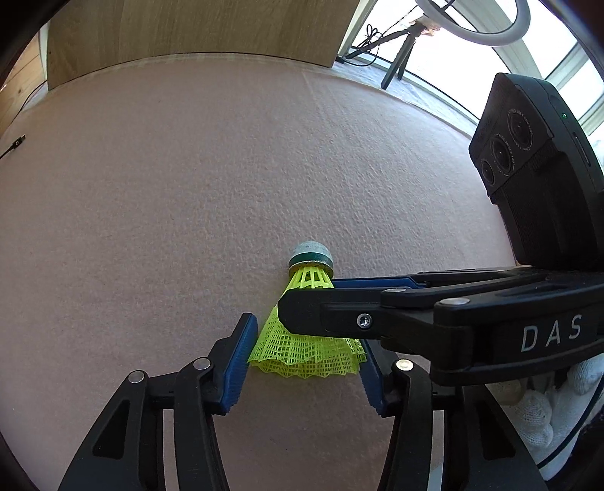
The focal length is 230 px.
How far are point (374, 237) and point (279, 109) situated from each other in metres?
0.168

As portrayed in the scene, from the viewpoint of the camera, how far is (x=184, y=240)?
134 millimetres

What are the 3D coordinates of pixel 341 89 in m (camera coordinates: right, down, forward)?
(0.059, -0.257, 0.283)

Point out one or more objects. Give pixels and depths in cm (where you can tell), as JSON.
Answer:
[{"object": "pink felt table", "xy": [188, 188], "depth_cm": 14.7}, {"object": "yellow-green plastic shuttlecock", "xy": [302, 344], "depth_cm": 9.9}, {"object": "tripod", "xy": [399, 56]}, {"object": "wooden board", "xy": [188, 34]}]

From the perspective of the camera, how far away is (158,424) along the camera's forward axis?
5.4 centimetres

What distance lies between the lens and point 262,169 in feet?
0.571

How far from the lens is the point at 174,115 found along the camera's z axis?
0.169 metres

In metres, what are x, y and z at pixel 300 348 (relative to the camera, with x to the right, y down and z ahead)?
(-0.001, 0.040, 0.098)

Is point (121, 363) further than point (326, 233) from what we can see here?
No

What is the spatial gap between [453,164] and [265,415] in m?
0.422

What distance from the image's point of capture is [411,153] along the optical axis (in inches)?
10.50

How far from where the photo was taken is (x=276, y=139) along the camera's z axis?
19.2 centimetres

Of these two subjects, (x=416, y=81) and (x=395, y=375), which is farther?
(x=416, y=81)

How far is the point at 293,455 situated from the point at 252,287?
0.111 metres

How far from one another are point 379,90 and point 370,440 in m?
0.492

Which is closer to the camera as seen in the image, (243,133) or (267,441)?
(267,441)

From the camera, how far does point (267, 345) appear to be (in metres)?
0.101

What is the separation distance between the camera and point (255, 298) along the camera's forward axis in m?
0.136
